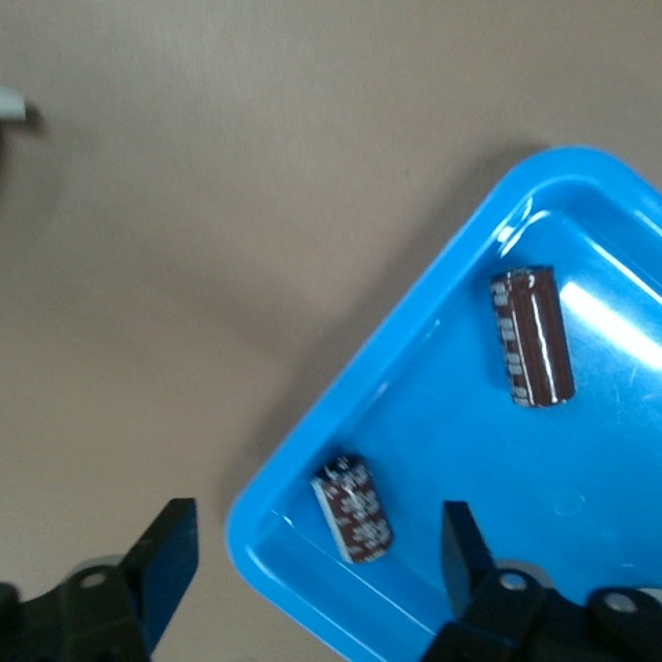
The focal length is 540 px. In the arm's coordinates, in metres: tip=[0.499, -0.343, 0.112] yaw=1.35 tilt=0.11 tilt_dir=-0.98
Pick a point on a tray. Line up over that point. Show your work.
Tray: at (308, 470)
Spot straight below the gripper: (348, 420)
Error right in the picture ≈ -0.019 m
Error up in the picture ≈ -0.022 m
Picture right, in the arm's axes = (cos(yaw), sin(yaw)) = (cos(1.35), sin(1.35)) = (0.219, 0.976)
Picture up, in the arm's axes = (-sin(yaw), cos(yaw)) = (-0.976, 0.219)
Move = error right × picture right + error up × picture up = -0.019 × (0.219, 0.976) + (-0.022) × (-0.976, 0.219) = (0.017, -0.023) m
Target = tip + move = (0.499, -0.343) + (0.017, -0.023) = (0.516, -0.366) m
Length of the move = √(0.017² + (-0.023)²) = 0.029 m
Already lined up (within 0.02 m)? 0.029 ≥ 0.02, so no
